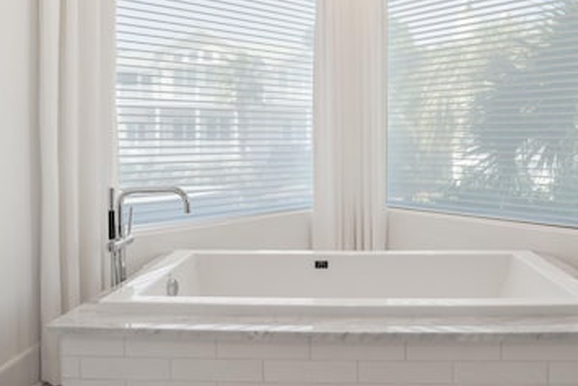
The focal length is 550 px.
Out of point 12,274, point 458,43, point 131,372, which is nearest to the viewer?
point 131,372

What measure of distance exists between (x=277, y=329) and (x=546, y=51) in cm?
194

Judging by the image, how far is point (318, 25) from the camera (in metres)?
3.25

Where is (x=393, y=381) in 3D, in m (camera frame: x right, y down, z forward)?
(0.33, 0.58, 1.75)

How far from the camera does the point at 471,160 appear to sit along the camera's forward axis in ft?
9.78

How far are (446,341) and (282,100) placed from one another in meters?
1.98

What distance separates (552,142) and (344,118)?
1207 mm

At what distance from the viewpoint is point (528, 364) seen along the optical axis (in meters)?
1.69

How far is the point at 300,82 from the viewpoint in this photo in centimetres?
337

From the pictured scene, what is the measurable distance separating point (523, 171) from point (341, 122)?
43.1 inches

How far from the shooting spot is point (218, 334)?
1.78 m

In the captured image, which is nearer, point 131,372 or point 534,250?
point 131,372

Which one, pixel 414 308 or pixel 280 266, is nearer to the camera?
pixel 414 308

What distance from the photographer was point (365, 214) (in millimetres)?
3295

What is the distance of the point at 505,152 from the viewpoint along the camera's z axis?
2829 mm

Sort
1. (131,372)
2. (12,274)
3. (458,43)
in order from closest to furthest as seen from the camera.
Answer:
(131,372), (12,274), (458,43)

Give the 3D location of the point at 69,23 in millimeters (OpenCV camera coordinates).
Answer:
(-930, -726, 2368)

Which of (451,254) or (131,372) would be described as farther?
(451,254)

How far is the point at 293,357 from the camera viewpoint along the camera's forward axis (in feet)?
5.82

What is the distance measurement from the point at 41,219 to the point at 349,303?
1.37 meters

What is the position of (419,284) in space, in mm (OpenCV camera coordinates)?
(615, 422, 2575)

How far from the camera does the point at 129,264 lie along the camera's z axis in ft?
9.08

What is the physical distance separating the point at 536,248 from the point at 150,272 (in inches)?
72.1
